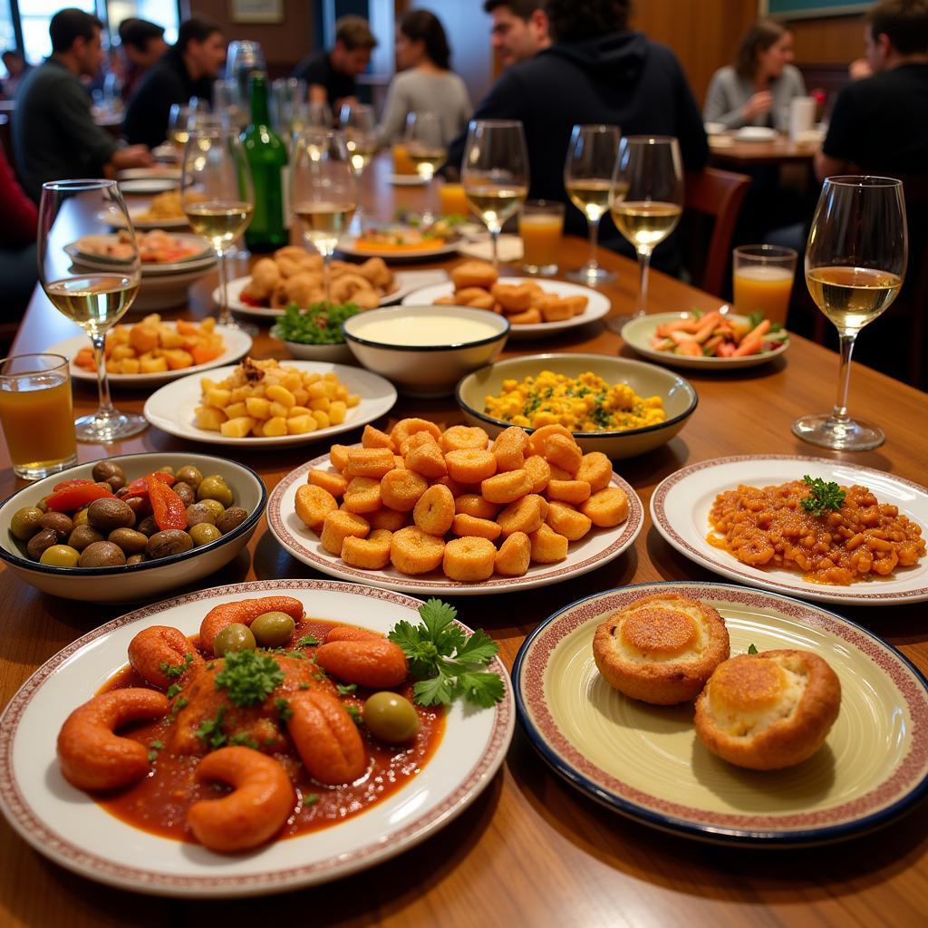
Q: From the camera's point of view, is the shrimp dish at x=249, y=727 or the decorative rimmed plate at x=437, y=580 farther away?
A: The decorative rimmed plate is further away.
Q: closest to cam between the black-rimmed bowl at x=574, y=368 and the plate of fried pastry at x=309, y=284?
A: The black-rimmed bowl is nearer.
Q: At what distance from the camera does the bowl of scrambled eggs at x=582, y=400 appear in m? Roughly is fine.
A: Close to 1.12 m.
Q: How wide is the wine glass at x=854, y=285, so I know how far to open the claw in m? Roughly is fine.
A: I'd estimate 0.07 m.
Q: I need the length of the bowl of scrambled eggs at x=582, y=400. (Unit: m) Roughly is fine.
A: Around 0.19 m, longest side.
